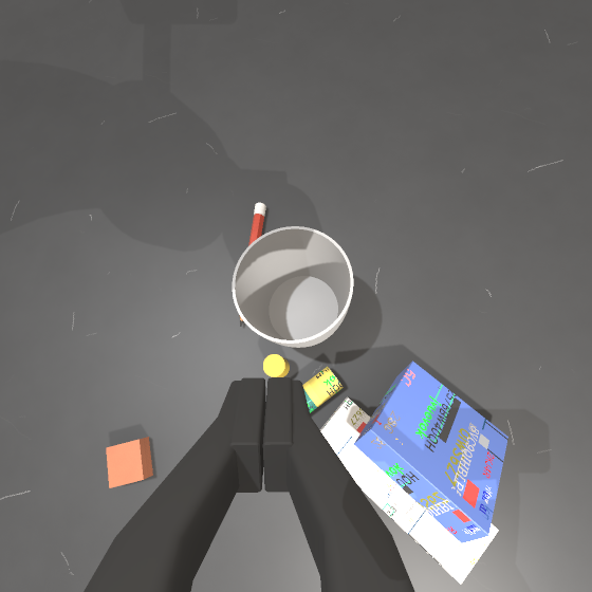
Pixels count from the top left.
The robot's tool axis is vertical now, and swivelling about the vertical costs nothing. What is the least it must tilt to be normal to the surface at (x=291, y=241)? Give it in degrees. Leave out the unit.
87
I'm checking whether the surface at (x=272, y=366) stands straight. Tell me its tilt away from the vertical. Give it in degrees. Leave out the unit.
90
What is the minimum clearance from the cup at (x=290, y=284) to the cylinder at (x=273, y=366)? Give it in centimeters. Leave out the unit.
0.9
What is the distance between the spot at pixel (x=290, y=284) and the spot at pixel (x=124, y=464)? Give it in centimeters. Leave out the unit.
20.0
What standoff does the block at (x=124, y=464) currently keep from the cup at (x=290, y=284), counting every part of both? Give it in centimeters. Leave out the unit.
13.6
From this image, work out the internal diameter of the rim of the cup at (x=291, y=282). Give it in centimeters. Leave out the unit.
7.6
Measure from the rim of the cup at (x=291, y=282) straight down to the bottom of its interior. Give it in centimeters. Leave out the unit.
7.9
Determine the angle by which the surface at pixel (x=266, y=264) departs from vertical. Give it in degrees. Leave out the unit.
5
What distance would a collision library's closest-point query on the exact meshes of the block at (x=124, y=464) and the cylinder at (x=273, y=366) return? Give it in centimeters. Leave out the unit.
11.7
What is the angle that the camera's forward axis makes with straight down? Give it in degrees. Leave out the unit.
17
